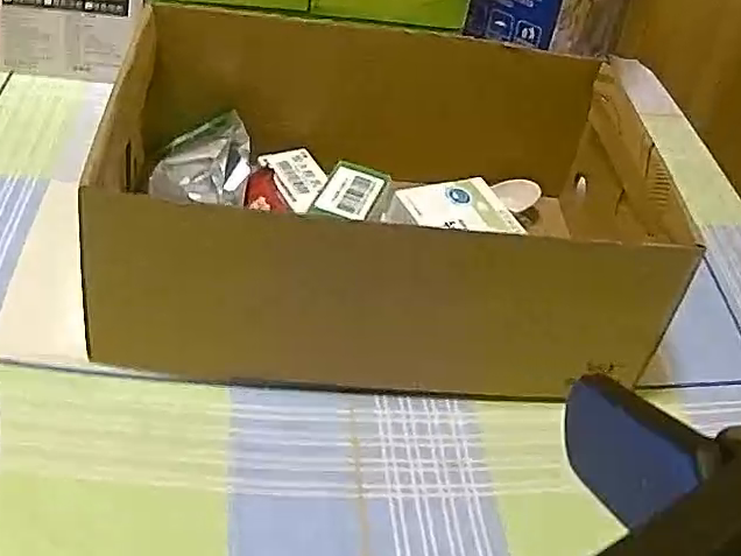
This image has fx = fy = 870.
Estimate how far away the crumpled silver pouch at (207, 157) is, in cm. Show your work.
Physical size: about 6.3 cm
Edge pixels: (162, 155), (251, 159)
Size in pixels = sqrt((251 - 162)^2 + (159 - 155)^2) = 89 px
Distance = focal length * physical size / size in pixels = 870 * 6.3 / 89 = 61.6 cm
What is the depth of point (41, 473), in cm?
43.3
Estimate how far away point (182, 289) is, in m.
0.46
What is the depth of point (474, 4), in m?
0.74
